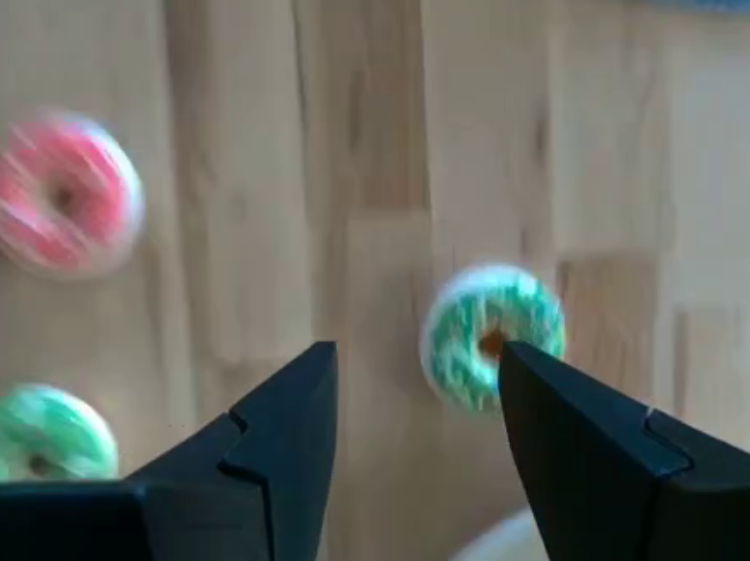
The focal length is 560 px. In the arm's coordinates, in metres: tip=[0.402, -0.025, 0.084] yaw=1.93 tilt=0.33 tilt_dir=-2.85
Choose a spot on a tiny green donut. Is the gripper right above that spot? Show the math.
Tiny green donut: pixel (35, 438)
Spot straight below the gripper: (400, 310)
Error right in the picture ≈ -0.122 m
Error up in the picture ≈ -0.042 m
Picture right, in the arm's axes = (cos(yaw), sin(yaw)) = (cos(1.93), sin(1.93)) = (-0.352, 0.936)
Picture up, in the arm's axes = (-sin(yaw), cos(yaw)) = (-0.936, -0.352)
Move = error right · picture right + error up · picture up = -0.122 · (-0.352, 0.936) + (-0.042) · (-0.936, -0.352) = (0.082, -0.099) m
Target = tip + move = (0.402, -0.025) + (0.082, -0.099) = (0.484, -0.124) m
Distance to move = √(0.082² + (-0.099)²) = 0.129 m
Lined up (within 0.02 m)? 0.129 ≥ 0.02, so no
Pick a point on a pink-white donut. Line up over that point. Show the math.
Pink-white donut: pixel (59, 182)
Spot straight below the gripper: (400, 310)
Error right in the picture ≈ -0.111 m
Error up in the picture ≈ 0.043 m
Picture right, in the arm's axes = (cos(yaw), sin(yaw)) = (cos(1.93), sin(1.93)) = (-0.352, 0.936)
Picture up, in the arm's axes = (-sin(yaw), cos(yaw)) = (-0.936, -0.352)
Move = error right · picture right + error up · picture up = -0.111 · (-0.352, 0.936) + 0.043 · (-0.936, -0.352) = (-0.001, -0.119) m
Target = tip + move = (0.402, -0.025) + (-0.001, -0.119) = (0.401, -0.144) m
Distance to move = √((-0.001)² + (-0.119)²) = 0.119 m
Lined up before moving (within 0.02 m)? 0.119 ≥ 0.02, so no
